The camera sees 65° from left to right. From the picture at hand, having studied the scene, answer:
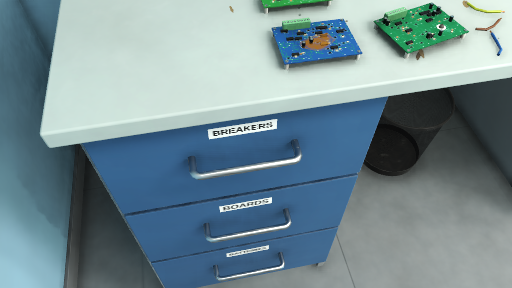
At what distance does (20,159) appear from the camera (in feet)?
3.158

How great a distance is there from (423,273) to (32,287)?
104.5cm

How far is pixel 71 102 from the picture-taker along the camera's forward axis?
509mm

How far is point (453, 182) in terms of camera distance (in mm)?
1373

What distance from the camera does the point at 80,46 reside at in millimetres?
575

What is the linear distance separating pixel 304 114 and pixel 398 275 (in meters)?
0.820

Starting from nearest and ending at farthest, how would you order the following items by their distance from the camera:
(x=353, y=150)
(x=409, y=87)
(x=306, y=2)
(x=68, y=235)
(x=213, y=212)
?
(x=409, y=87)
(x=306, y=2)
(x=353, y=150)
(x=213, y=212)
(x=68, y=235)

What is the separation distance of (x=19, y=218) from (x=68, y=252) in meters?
0.276

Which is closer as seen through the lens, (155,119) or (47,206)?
(155,119)

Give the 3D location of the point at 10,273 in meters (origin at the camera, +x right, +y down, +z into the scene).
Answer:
(-0.514, 0.271, 0.837)

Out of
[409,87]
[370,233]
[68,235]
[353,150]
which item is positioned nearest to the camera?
[409,87]

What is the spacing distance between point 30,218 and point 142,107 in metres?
0.652

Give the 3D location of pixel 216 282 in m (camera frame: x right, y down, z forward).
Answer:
(-0.105, 0.367, 1.057)

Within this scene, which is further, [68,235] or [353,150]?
[68,235]

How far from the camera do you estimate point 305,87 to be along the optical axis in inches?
20.69

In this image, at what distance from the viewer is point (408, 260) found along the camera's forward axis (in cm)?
120.7

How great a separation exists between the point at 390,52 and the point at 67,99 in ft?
1.451

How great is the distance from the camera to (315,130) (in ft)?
2.006

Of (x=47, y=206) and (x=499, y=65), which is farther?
(x=47, y=206)

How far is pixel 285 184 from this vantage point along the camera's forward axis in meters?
0.723

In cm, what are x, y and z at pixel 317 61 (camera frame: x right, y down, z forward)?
(8.6, -11.5, 55.6)

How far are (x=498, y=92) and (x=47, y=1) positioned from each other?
1.442 metres

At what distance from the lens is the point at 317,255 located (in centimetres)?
105.0
